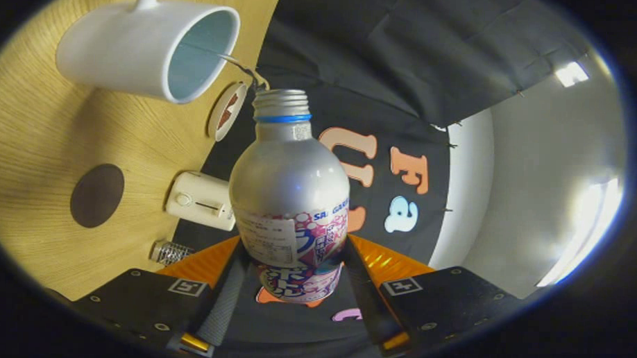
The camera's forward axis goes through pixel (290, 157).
Prompt: In the camera's frame, with x right, y down, z forward, what is the (x, y, z) position of the bottle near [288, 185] in mm?
Response: (-1, 14, 98)

Prompt: x, y, z in mm of the white cup relative to the camera (x right, y down, z forward)?
Response: (-79, -68, 88)

